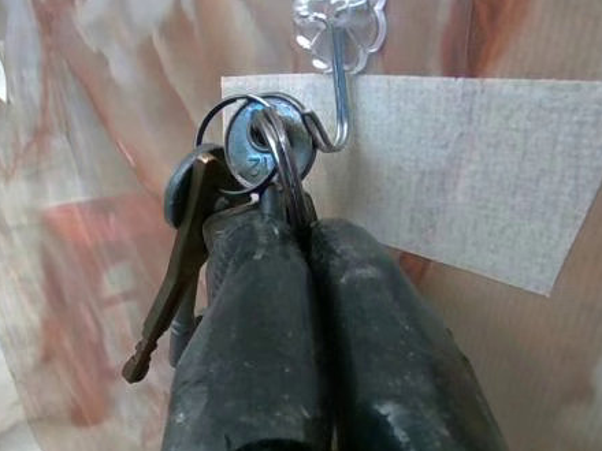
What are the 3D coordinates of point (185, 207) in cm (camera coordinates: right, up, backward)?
(-2.7, 0.4, -12.5)

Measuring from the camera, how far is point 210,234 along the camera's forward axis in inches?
4.49

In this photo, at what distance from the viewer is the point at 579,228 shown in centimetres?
8.5

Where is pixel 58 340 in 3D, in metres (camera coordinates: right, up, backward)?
(-0.188, -0.089, -0.412)

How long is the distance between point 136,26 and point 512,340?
0.460 feet

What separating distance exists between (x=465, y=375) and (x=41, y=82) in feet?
0.81

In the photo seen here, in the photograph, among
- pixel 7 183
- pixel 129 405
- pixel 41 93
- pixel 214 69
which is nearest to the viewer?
pixel 214 69

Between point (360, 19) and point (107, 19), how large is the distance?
0.372 ft

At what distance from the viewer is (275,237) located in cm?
9.8

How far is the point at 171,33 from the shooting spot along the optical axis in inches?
6.11

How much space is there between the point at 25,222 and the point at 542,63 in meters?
0.37

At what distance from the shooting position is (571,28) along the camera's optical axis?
0.257 feet

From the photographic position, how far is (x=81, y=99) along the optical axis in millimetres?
223

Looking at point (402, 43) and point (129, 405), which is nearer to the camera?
point (402, 43)

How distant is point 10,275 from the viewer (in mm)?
501

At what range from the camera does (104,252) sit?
0.26 meters

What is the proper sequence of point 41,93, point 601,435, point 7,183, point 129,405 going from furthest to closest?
point 7,183 > point 129,405 > point 41,93 > point 601,435

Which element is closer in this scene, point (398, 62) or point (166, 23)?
point (398, 62)

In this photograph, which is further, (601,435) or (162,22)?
(162,22)

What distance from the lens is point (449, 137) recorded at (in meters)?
0.10

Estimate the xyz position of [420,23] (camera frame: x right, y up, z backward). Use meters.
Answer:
(0.020, 0.034, -0.095)

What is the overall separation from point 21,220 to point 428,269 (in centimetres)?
35.6
